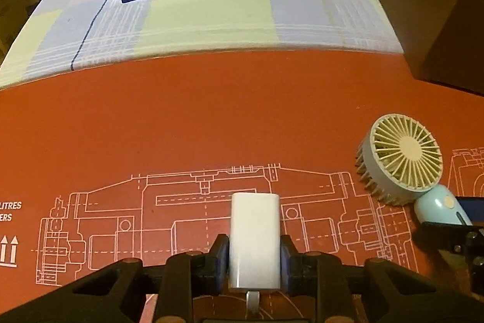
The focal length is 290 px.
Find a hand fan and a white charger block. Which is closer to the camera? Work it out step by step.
Hand fan: pixel (403, 161), depth ≈ 17.9 cm
White charger block: pixel (254, 234), depth ≈ 13.5 cm
Compare the depths: 13.5 < 17.9
Answer: white charger block
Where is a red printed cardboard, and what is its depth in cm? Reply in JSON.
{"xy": [186, 126], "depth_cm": 21.8}
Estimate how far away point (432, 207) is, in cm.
17.0
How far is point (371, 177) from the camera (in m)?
0.191
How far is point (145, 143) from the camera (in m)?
0.210
